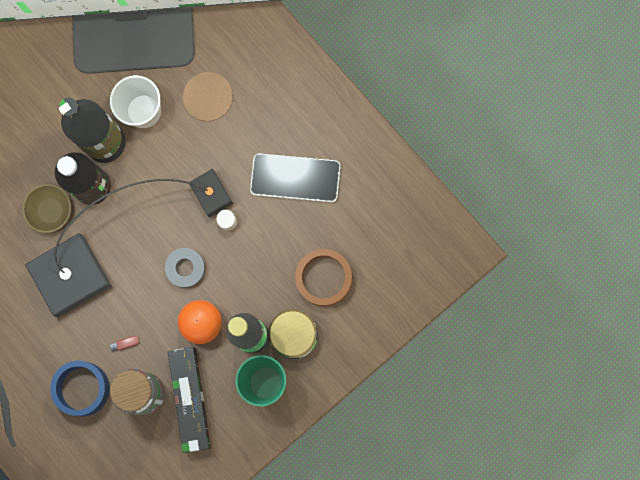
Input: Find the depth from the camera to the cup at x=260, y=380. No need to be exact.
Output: 9 ft.
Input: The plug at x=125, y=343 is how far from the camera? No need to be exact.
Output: 9 ft.
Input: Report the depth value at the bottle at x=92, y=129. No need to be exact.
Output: 9 ft.
